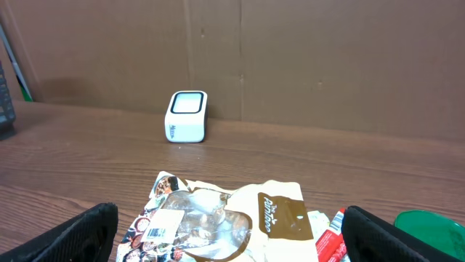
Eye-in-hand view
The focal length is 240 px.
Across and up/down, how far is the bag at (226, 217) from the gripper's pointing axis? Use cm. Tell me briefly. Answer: You'd move 0.6 centimetres left and 16.0 centimetres down.
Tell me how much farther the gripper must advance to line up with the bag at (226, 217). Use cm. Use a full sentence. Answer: Measured along the approach axis, the fingertips are short of the bag at (226, 217) by 16.0 centimetres.
